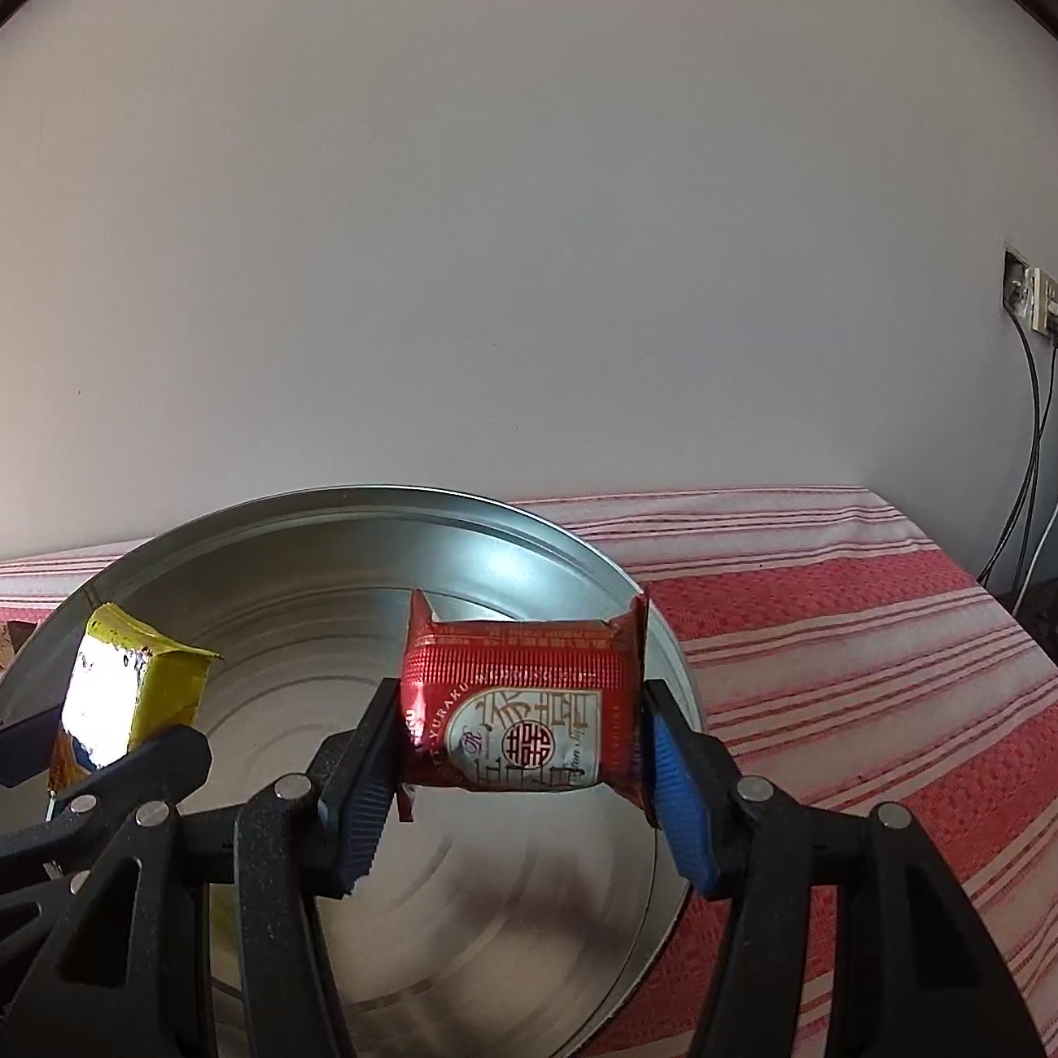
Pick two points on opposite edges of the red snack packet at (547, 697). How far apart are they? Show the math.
Actual size ≈ 5.1 cm
Edges: (400, 695), (638, 699)
Apparent size = √((638 - 400)² + (699 - 695)²) = 238 px
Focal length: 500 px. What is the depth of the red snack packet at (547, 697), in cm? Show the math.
Depth = focal length × actual size / apparent size = 500 × 5.1 / 238 = 10.7 cm
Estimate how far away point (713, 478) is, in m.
0.38
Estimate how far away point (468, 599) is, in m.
0.25
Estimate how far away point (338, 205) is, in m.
0.24
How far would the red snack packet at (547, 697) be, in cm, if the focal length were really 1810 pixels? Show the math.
Depth = focal length × actual size / apparent size = 1810 × 5.1 / 238 = 38.8 cm
